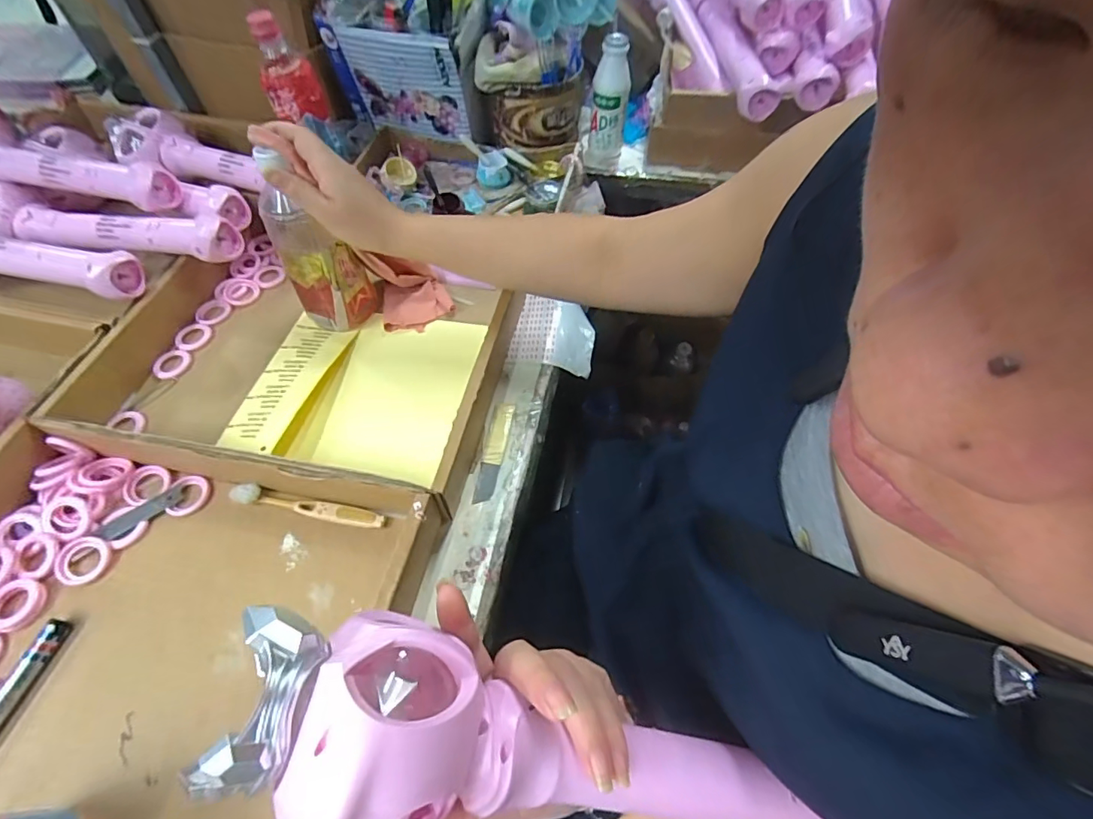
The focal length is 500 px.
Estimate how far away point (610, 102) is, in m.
0.666
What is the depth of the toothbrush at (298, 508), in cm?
43.1
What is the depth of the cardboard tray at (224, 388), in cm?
50.2
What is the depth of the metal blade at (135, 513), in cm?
43.1
